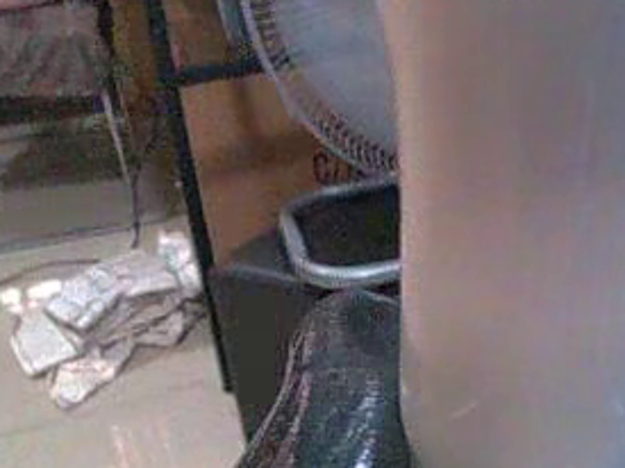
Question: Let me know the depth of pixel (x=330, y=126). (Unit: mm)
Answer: 862 mm.

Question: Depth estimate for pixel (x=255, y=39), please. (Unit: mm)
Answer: 823 mm.

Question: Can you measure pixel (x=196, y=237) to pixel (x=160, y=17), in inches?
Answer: 10.9 in.

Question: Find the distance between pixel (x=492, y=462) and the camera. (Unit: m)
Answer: 0.064 m.

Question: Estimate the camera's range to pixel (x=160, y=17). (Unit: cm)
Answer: 107.2 cm.

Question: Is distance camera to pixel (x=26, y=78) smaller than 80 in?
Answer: Yes.

